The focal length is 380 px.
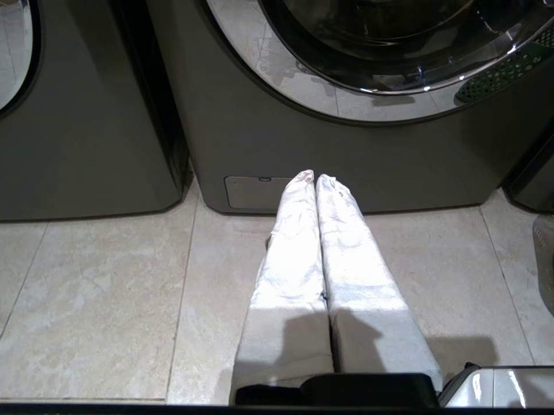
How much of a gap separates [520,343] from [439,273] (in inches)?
7.43

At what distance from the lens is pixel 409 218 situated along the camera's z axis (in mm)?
869

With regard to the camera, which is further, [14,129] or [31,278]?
[31,278]

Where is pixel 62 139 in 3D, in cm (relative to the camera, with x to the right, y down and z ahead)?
(-37.0, -11.8, 65.6)

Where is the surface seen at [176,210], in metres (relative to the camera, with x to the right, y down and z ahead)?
(-0.234, 0.007, 0.885)

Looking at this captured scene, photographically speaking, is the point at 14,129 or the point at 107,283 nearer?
the point at 14,129

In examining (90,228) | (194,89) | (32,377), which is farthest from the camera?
(90,228)

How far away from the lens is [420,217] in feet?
2.858

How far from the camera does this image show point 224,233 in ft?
2.797

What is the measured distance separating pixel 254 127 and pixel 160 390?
49.3cm

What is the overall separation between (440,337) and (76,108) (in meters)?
0.758

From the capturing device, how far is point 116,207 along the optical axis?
834 mm

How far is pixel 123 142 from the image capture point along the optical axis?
0.680 metres

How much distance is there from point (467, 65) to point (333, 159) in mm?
259

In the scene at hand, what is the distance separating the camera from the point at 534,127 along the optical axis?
0.668 meters

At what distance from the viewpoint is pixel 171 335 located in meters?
0.730

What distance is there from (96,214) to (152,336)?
0.309 m

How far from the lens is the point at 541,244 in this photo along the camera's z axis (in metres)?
0.826

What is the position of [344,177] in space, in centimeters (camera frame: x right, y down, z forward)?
(13.1, -6.0, 74.7)

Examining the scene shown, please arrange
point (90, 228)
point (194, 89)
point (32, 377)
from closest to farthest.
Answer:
point (194, 89), point (32, 377), point (90, 228)

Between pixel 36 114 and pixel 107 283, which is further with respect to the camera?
pixel 107 283

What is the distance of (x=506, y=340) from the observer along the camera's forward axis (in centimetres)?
71.4

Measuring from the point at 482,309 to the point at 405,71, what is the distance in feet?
1.630
